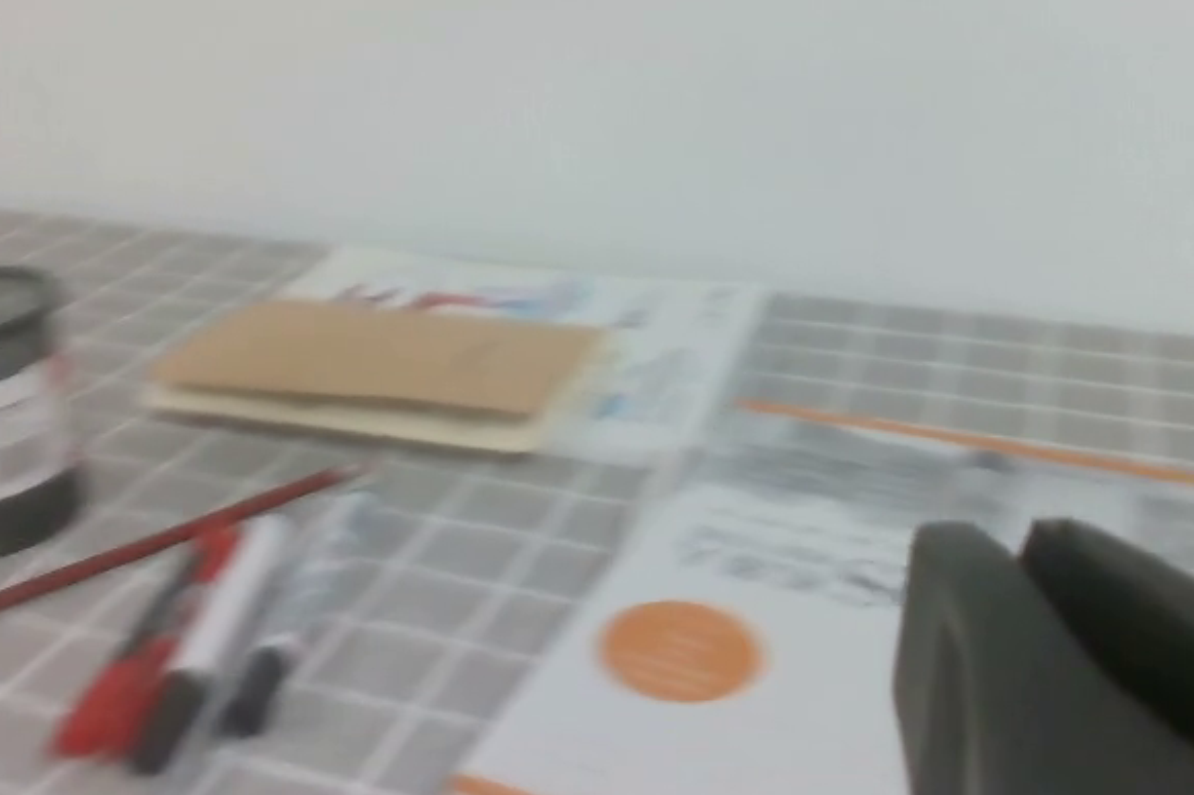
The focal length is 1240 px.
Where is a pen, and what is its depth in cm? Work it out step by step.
Position in the image: (294, 613)
Endpoints: (273, 601), (318, 621)
Apparent size = √((318 − 273)² + (621 − 601)²) = 49 px
True size ≈ 1.9 cm
Distance = focal length × true size ÷ apparent size = 1240 × 1.9 ÷ 49 = 48.1 cm
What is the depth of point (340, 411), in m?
0.626
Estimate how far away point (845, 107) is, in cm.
74.2
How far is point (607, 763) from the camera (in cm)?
34.7
